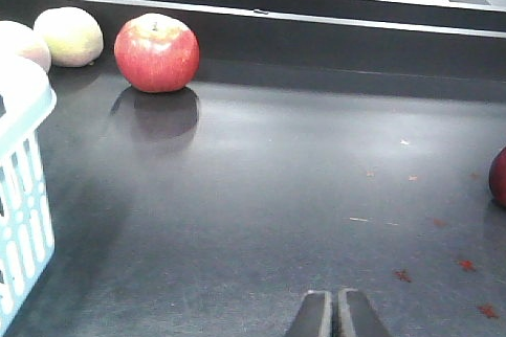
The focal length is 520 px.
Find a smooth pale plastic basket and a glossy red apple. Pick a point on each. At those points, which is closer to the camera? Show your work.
Smooth pale plastic basket: at (29, 98), depth ~ 32.8 cm
Glossy red apple: at (157, 53), depth ~ 63.1 cm
Comparison: 32.8 < 63.1
Closer to the camera: smooth pale plastic basket
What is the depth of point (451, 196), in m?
0.567
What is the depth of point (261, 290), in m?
0.426
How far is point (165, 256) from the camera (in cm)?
44.5
